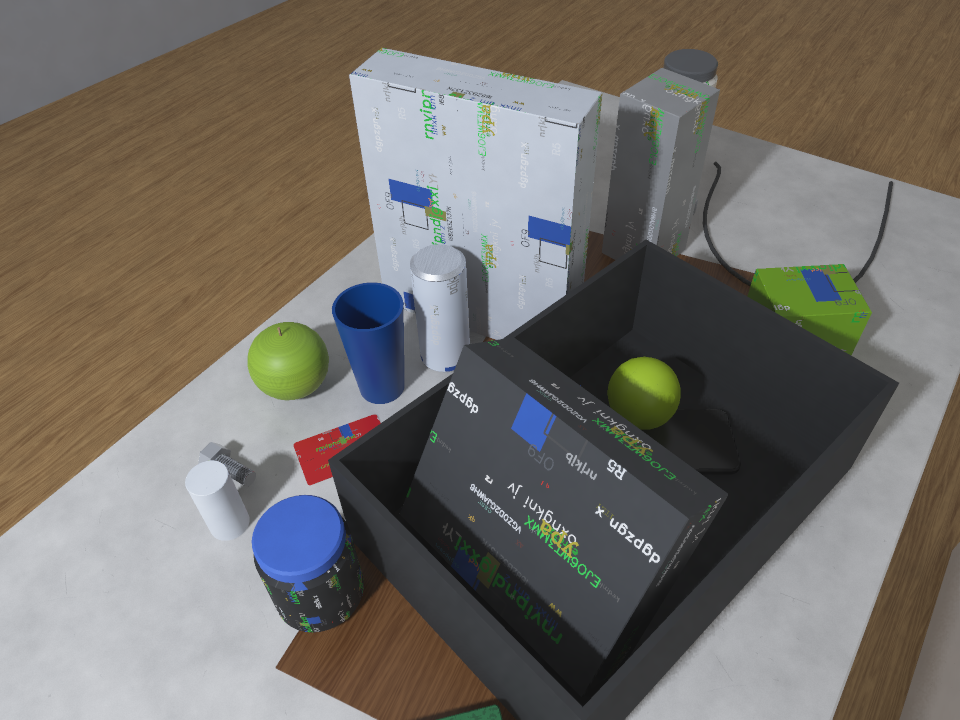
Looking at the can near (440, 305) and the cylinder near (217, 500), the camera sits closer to the cylinder.
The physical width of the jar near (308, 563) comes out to 70 mm.
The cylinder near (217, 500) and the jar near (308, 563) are 129 mm apart.
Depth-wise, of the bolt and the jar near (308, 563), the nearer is the jar.
